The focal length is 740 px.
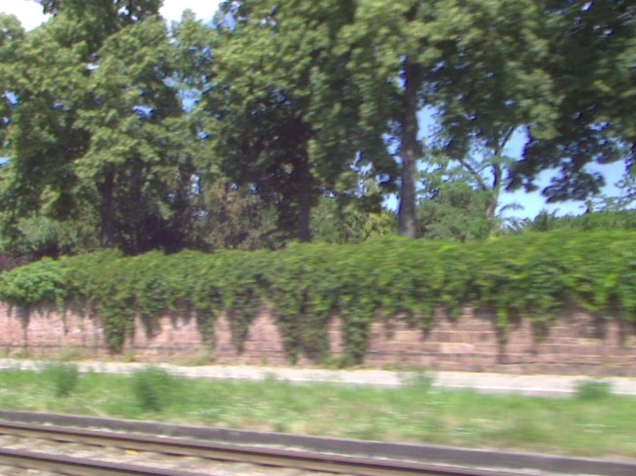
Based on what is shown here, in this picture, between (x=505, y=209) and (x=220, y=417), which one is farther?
(x=505, y=209)

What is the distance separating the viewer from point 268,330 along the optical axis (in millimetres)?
18139

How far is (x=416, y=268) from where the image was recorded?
1633cm

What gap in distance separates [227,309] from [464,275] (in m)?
6.25

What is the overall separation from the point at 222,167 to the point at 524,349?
49.7ft

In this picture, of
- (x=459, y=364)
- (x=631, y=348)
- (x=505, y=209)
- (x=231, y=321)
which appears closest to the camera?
(x=631, y=348)

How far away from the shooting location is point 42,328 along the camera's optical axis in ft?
72.1

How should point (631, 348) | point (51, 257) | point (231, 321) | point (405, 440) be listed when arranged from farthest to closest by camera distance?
point (51, 257) → point (231, 321) → point (631, 348) → point (405, 440)

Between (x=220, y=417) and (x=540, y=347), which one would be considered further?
(x=540, y=347)

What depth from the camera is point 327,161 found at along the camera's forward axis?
19571mm

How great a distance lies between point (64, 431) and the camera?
30.2ft

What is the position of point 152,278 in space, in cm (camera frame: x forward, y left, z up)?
(1951, 440, -103)

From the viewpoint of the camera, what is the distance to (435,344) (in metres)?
16.1

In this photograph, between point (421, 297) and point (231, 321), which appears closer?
point (421, 297)

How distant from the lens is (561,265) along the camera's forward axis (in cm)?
1483

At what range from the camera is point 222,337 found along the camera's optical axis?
1881 centimetres

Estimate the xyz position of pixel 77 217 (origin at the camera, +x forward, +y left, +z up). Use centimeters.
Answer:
(2938, 963, 78)

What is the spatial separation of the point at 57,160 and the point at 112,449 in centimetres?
1737

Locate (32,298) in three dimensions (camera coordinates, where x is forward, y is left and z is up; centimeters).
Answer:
(2193, 867, -175)

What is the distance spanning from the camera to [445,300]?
16.0 meters

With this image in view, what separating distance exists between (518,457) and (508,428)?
2.28 ft

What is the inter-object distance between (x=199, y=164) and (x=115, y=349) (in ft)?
29.6

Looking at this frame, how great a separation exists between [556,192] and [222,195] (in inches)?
677
